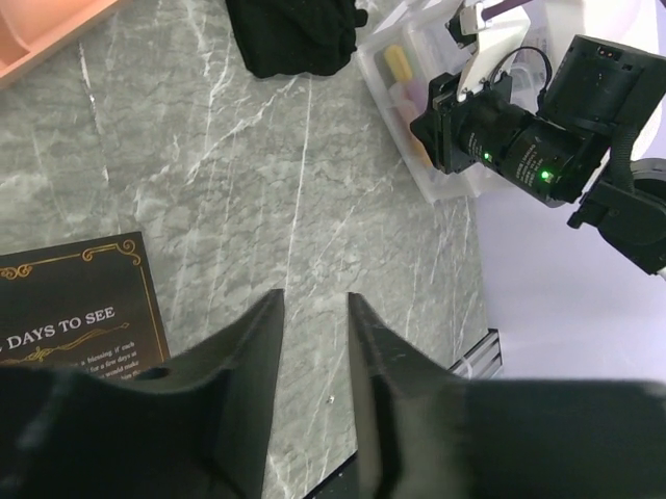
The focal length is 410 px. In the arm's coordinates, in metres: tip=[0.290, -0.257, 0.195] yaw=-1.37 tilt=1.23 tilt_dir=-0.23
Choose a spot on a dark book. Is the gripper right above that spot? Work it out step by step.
Dark book: pixel (79, 304)
Going straight down, the gripper lands at: (121, 302)
Offset right in the picture: about -0.024 m
Offset up in the picture: about -0.001 m
Picture right, in the arm's axes = (cos(yaw), sin(yaw)) = (cos(-1.37), sin(-1.37)) = (0.199, -0.980)
Picture up, in the arm's axes = (-sin(yaw), cos(yaw)) = (0.980, 0.199)
Move = offset right * picture right + offset up * picture up = -0.024 * (0.199, -0.980) + (-0.001) * (0.980, 0.199) = (-0.006, 0.023) m
Goal = tip + move = (0.290, -0.257) + (-0.006, 0.023) = (0.284, -0.234) m
Length of the move = sqrt((-0.006)^2 + 0.023^2) = 0.024 m
Lined up (within 0.02 m)? 0.024 >= 0.02, so no
